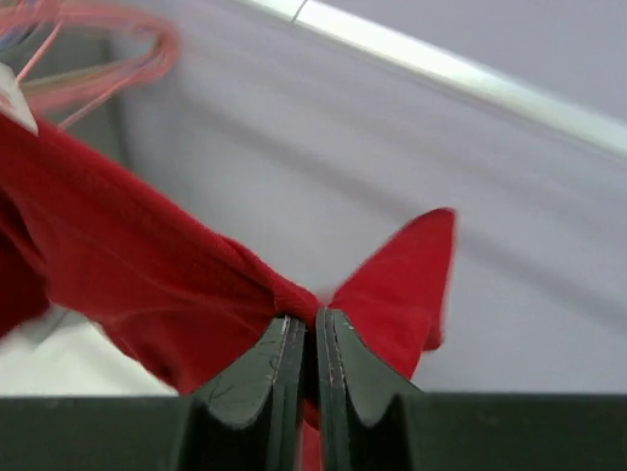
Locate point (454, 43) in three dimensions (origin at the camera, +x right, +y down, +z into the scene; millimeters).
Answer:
(155, -212, 531)

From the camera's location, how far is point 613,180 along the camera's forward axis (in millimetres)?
522

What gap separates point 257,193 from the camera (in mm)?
784

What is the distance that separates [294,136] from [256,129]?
66mm

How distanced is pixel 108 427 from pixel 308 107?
0.661 meters

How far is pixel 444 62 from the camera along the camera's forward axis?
390 millimetres

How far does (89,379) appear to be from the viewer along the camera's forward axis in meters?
0.644

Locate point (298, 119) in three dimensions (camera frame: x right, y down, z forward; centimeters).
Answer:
(-2.0, -16.3, 68.1)

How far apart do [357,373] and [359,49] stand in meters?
0.380

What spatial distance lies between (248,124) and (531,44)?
401 mm

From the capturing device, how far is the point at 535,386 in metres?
0.690

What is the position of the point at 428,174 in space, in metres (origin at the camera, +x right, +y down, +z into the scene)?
(0.150, -0.079, 0.624)

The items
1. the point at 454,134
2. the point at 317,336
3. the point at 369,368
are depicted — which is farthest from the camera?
the point at 454,134

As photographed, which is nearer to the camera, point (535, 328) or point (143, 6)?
point (535, 328)

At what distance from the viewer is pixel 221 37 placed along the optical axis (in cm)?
68.1

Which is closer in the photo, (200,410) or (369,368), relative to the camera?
(200,410)

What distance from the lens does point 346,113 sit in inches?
25.28

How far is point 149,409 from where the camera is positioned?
1.37 inches

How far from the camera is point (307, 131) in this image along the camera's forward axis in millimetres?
684

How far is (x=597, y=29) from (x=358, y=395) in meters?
0.521

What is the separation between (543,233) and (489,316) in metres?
0.151

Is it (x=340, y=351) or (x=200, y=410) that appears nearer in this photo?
(x=200, y=410)

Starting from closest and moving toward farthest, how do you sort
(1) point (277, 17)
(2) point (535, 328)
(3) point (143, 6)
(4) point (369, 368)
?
(4) point (369, 368) → (1) point (277, 17) → (2) point (535, 328) → (3) point (143, 6)
